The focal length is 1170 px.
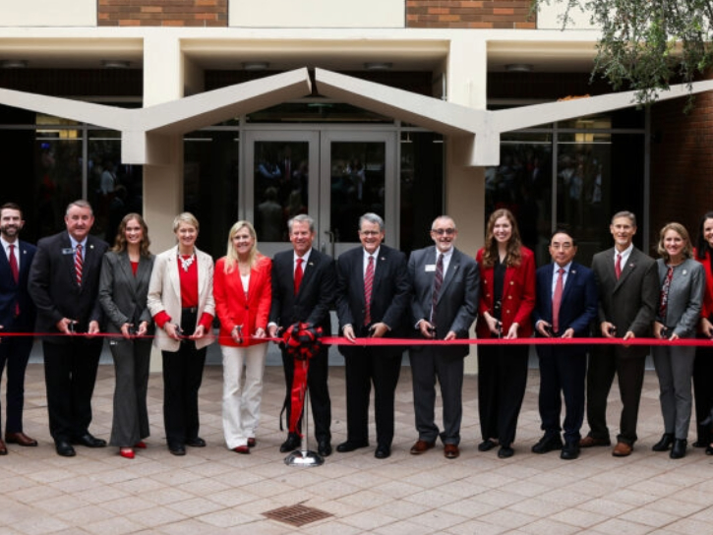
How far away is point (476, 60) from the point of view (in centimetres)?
1315

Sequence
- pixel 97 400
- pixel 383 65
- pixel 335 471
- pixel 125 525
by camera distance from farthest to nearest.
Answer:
1. pixel 383 65
2. pixel 97 400
3. pixel 335 471
4. pixel 125 525

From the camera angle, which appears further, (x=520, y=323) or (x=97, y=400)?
(x=97, y=400)

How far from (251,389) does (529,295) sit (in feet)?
7.48

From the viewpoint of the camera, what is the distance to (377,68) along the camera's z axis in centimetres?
1480

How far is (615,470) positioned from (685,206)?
6328mm

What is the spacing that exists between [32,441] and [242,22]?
19.2ft

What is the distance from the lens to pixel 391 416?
29.8ft

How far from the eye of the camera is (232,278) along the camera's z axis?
8.94 metres

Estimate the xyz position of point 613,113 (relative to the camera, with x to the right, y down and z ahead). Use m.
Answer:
(3.50, -2.10, 16.08)

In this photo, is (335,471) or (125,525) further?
(335,471)

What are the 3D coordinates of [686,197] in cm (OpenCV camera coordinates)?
(395, -84, 1413)

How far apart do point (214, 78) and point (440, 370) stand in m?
7.89

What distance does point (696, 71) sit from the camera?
13740 millimetres

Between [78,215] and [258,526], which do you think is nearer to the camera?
[258,526]

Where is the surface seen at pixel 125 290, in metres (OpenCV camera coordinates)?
(-1.77, 0.18, 8.90)

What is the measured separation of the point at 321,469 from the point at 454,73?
237 inches

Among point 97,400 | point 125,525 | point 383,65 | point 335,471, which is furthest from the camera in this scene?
point 383,65

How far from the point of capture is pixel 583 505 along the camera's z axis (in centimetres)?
766

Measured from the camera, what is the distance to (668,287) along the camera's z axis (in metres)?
9.16

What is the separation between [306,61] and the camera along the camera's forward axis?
46.6ft

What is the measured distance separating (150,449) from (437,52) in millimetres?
6328

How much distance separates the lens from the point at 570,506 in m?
7.64
